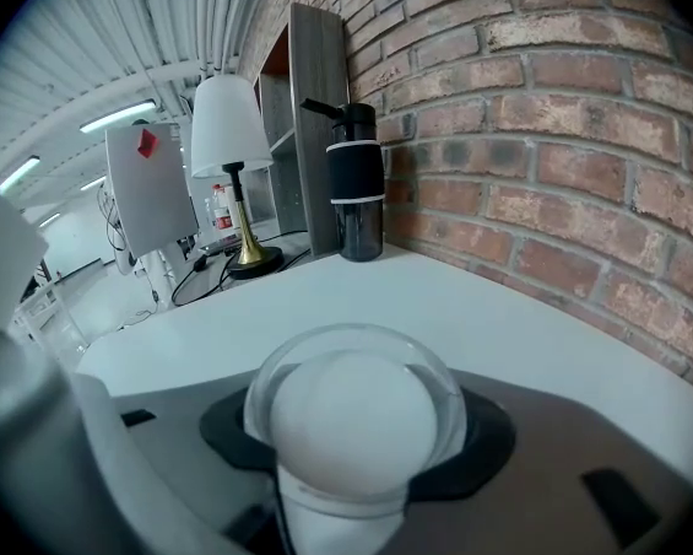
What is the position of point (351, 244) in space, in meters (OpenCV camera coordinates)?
(0.008, -0.055, 0.311)

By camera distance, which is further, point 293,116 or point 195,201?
point 195,201

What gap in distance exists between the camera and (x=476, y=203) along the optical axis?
0.217 m

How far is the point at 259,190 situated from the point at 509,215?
3.931 ft

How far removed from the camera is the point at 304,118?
296mm

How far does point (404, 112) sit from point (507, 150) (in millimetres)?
186

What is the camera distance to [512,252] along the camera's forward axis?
0.643 feet

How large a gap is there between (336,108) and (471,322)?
0.333 metres

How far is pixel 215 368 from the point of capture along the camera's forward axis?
148 millimetres

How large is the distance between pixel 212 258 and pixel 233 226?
0.355 metres

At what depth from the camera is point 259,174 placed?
971mm

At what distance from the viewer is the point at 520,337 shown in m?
0.143

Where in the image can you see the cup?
(355, 420)

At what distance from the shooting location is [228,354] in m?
0.164

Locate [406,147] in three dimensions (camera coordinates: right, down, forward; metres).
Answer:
(0.104, -0.226, 0.276)

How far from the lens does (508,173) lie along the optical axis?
0.166m

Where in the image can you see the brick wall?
[569, 123]

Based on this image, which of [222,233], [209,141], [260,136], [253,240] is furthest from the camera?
[222,233]

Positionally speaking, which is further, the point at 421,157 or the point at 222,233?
the point at 222,233
